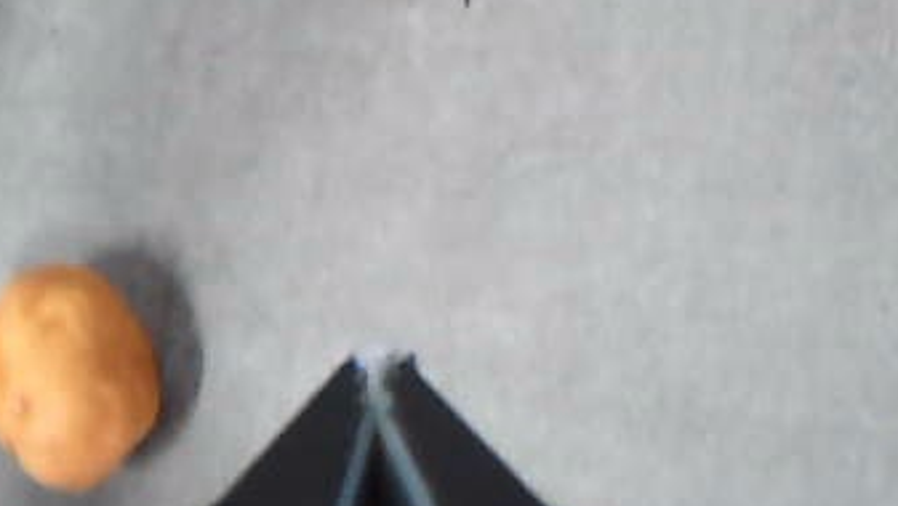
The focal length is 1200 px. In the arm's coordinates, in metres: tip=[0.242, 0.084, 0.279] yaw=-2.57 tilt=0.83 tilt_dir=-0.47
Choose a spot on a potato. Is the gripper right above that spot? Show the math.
Potato: pixel (70, 374)
Going straight down, the gripper lands at: (818, 498)
Gap right in the picture ≈ -0.254 m
Gap up in the picture ≈ 0.045 m
Picture right, in the arm's axes = (cos(yaw), sin(yaw)) = (cos(-2.57), sin(-2.57)) = (-0.841, -0.541)
Picture up, in the arm's axes = (-sin(yaw), cos(yaw)) = (0.541, -0.841)
Move = gap right × picture right + gap up × picture up = -0.254 × (-0.841, -0.541) + 0.045 × (0.541, -0.841) = (0.238, 0.100) m
Goal = tip + move = (0.242, 0.084) + (0.238, 0.100) = (0.480, 0.184) m
Distance to move = √(0.238² + 0.100²) = 0.258 m
Lined up (within 0.02 m)? 0.258 ≥ 0.02, so no
